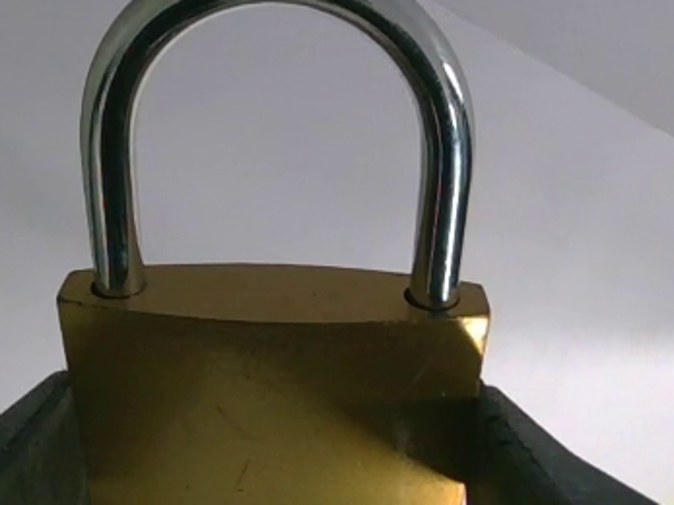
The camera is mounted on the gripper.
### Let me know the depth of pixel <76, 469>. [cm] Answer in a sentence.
The distance between the lens and pixel <76, 469> is 12.5 centimetres.

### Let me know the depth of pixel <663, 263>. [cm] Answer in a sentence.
In this image, the depth of pixel <663, 263> is roughly 89.0 centimetres.

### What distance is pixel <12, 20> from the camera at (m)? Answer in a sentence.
Looking through the camera, pixel <12, 20> is about 0.798 metres away.

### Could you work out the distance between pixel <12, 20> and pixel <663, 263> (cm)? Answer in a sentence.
The distance from pixel <12, 20> to pixel <663, 263> is 69.7 centimetres.

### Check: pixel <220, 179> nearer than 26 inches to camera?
no

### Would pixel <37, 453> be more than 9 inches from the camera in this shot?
no

